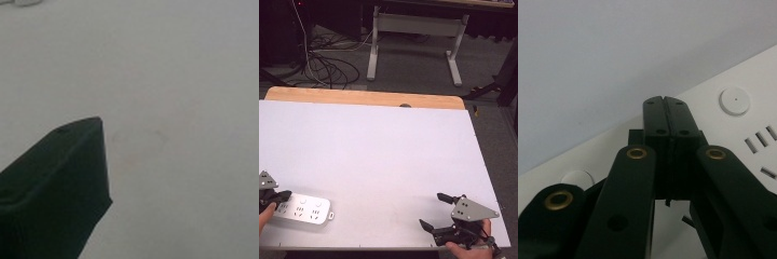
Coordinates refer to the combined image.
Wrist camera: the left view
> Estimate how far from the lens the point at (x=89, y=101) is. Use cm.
Its depth is about 21.9cm.
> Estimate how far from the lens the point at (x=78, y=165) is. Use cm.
Its depth is about 8.1cm.
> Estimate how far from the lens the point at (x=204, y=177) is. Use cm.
Its depth is about 17.4cm.
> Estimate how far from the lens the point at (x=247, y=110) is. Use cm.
Its depth is about 19.9cm.
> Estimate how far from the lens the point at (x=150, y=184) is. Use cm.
Its depth is about 17.7cm.
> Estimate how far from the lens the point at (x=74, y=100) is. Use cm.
Its depth is about 22.2cm.
